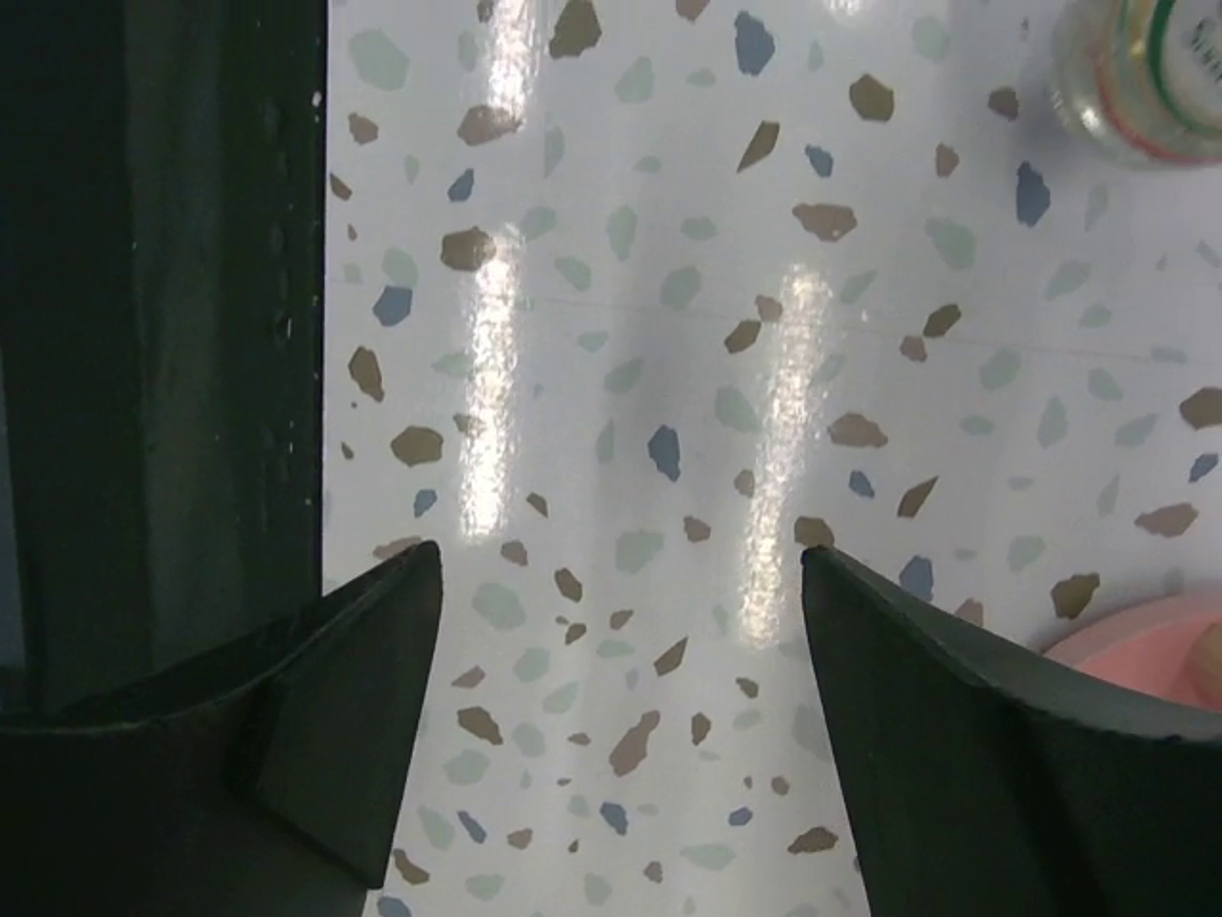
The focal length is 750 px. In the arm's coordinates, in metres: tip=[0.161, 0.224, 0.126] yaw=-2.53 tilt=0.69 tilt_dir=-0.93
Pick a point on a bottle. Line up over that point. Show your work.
Bottle: pixel (1135, 62)
Spot straight below the gripper: (631, 458)
Gap right in the image: about 0.110 m
Gap up in the image: about 0.103 m
Image right, in the arm's axes = (cos(yaw), sin(yaw)) = (cos(-2.53), sin(-2.53)) = (-0.819, -0.574)
Image up, in the arm's axes = (-sin(yaw), cos(yaw)) = (0.574, -0.819)
Move = gap right * image right + gap up * image up = 0.110 * (-0.819, -0.574) + 0.103 * (0.574, -0.819) = (-0.031, -0.147) m
Target = tip + move = (0.161, 0.224) + (-0.031, -0.147) = (0.130, 0.077) m
Length of the move = sqrt((-0.031)^2 + (-0.147)^2) = 0.150 m
Lined up before the move (within 0.02 m)? 0.150 >= 0.02, so no
